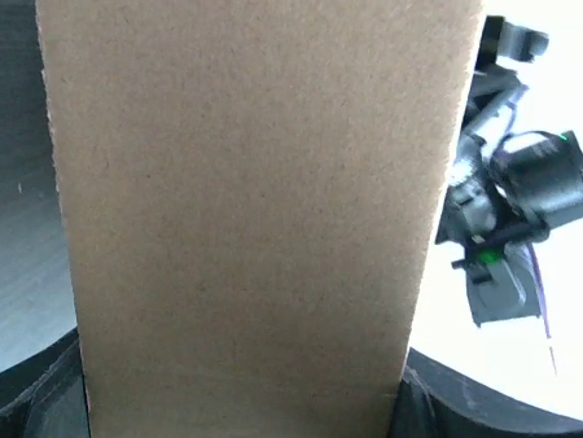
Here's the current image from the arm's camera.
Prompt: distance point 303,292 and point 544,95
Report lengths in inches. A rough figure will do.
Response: 30 inches

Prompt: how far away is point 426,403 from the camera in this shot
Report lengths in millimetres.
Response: 76 millimetres

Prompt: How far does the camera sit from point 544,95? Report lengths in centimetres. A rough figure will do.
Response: 74 centimetres

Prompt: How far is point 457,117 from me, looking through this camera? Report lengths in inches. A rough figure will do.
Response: 3 inches

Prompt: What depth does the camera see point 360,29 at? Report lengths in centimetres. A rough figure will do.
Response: 7 centimetres

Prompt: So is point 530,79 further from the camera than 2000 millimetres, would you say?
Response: no

